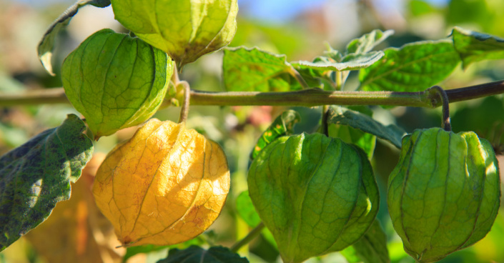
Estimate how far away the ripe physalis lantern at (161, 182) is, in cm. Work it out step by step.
Endpoints: (92, 184), (230, 184)
Actual size ≈ 3.4 cm
Size in pixels = 230 - 92 = 138 px
Focal length ≈ 790 px
Depth = focal length * actual size / size in pixels = 790 * 3.4 / 138 = 19.5 cm
